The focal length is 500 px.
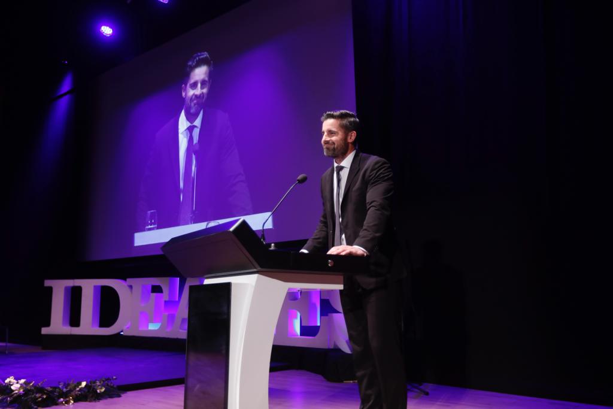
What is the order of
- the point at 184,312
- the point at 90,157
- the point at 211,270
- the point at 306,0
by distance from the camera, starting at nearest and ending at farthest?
the point at 211,270 < the point at 306,0 < the point at 184,312 < the point at 90,157

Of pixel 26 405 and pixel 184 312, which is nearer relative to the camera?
pixel 26 405

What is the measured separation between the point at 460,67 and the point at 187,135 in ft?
11.1

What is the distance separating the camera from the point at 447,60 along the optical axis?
12.9 ft

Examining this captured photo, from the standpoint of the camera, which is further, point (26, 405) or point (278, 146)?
point (278, 146)

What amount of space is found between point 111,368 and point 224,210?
1862 millimetres

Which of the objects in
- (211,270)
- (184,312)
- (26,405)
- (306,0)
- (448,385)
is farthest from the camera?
(184,312)

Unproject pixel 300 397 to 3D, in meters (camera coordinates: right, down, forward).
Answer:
(-0.04, 1.31, 3.43)

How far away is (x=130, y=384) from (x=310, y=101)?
2862 millimetres

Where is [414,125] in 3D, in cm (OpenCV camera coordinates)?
(87, -64, 405)

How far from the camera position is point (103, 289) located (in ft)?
25.1

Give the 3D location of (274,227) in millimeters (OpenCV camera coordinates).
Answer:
(-309, 220, 4867)

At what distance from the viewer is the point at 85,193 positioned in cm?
771

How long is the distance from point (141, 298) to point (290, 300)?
2.49 m

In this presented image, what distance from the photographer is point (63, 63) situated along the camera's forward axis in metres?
7.75

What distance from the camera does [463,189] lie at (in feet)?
12.3

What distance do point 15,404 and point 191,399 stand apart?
181 cm

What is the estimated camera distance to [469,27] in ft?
12.5

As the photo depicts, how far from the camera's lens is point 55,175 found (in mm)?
7949

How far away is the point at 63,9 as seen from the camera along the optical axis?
6.37 meters

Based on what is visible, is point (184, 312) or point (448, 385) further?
point (184, 312)

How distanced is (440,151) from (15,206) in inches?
283

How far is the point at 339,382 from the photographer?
402cm
